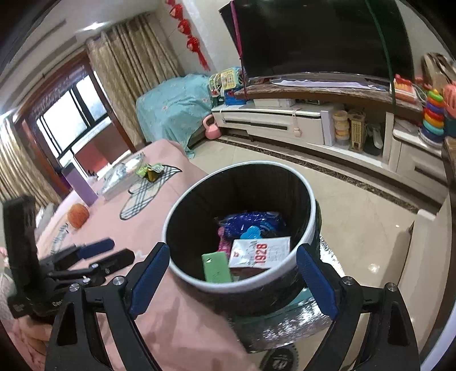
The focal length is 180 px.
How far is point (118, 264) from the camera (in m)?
0.14
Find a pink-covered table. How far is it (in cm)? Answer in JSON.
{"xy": [177, 314], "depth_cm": 16.4}
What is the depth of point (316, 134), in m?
0.88
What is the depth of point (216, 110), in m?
1.53
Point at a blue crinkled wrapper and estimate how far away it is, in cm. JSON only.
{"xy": [251, 223], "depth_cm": 29.1}
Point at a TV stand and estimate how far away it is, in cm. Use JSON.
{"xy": [285, 120], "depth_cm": 99.0}
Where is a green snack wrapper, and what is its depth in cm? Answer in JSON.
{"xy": [150, 170], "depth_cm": 40.0}
